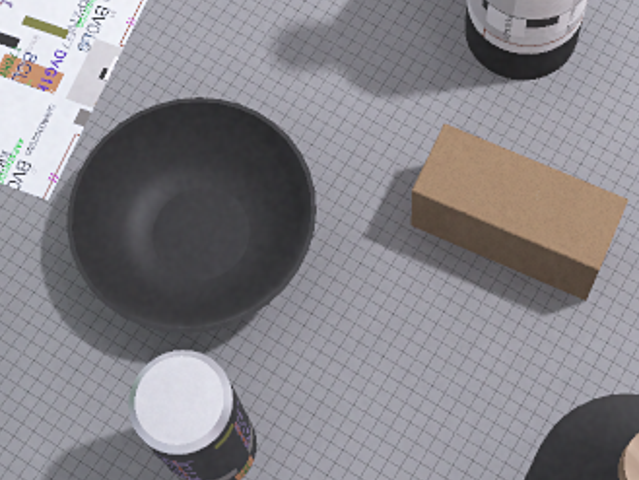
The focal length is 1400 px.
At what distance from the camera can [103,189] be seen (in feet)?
2.88

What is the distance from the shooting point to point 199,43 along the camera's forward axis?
36.78 inches

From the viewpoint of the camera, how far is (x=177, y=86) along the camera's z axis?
92.5 centimetres

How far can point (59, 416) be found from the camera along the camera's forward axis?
0.86 meters

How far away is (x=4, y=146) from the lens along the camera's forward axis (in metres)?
0.92

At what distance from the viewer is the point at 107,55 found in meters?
0.94

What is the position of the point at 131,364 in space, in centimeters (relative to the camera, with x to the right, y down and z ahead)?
(-11.4, 7.5, 86.8)

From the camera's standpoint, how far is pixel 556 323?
2.821 ft

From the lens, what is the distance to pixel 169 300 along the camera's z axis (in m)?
0.87

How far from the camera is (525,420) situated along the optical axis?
84.3 cm
